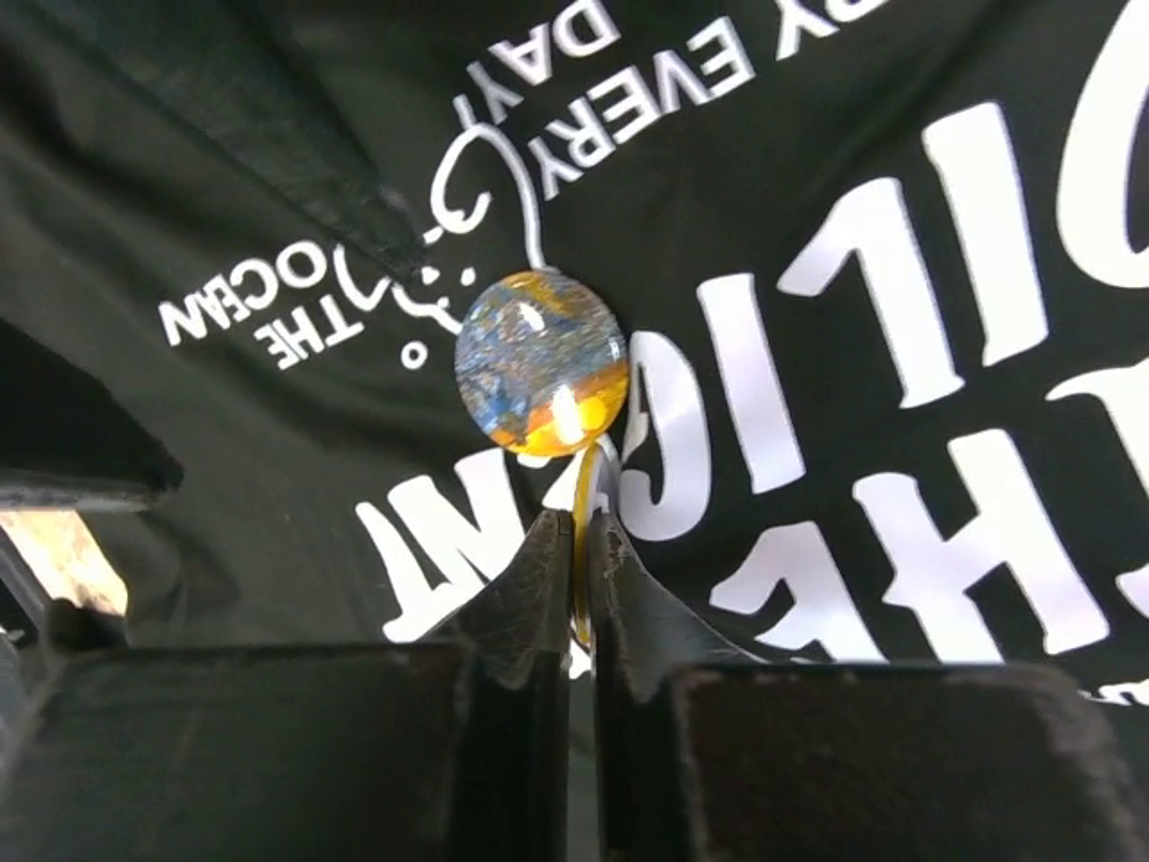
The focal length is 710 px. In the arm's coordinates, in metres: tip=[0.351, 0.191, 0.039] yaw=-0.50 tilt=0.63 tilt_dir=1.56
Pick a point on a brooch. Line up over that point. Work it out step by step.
Brooch: pixel (541, 387)
Going straight down, the gripper lands at: (607, 496)
Offset right in the image ~ -0.016 m
Offset up in the image ~ 0.025 m
Image right, in the arm's axes = (cos(yaw), sin(yaw)) = (cos(-0.50), sin(-0.50)) = (0.878, -0.479)
Image up, in the arm's axes = (-sin(yaw), cos(yaw)) = (0.479, 0.878)
Move = offset right * image right + offset up * image up = -0.016 * (0.878, -0.479) + 0.025 * (0.479, 0.878) = (-0.002, 0.030) m
Target = tip + move = (0.351, 0.191) + (-0.002, 0.030) = (0.349, 0.221) m
Distance to move = sqrt((-0.002)**2 + 0.030**2) = 0.030 m
Lined up before the move (within 0.02 m)? 0.030 >= 0.02, so no
